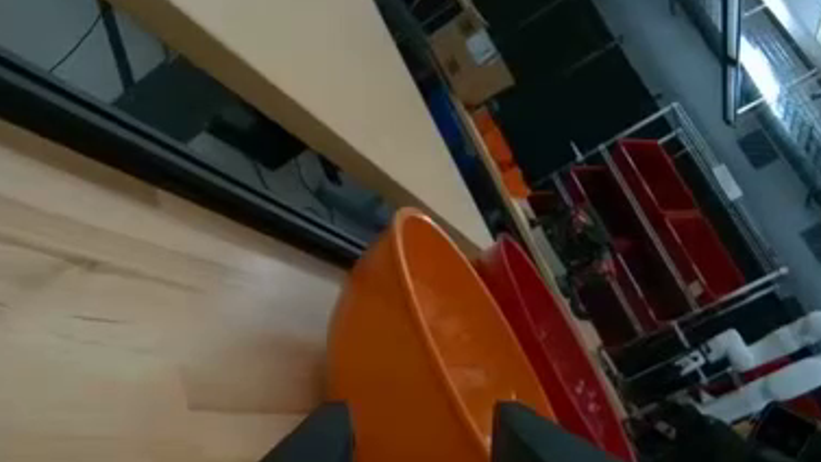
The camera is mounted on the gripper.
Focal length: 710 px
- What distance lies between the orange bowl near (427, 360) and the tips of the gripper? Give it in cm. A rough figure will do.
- Roughly 22 centimetres
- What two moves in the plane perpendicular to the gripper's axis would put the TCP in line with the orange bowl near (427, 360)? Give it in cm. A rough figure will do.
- 2 centimetres right and 8 centimetres down
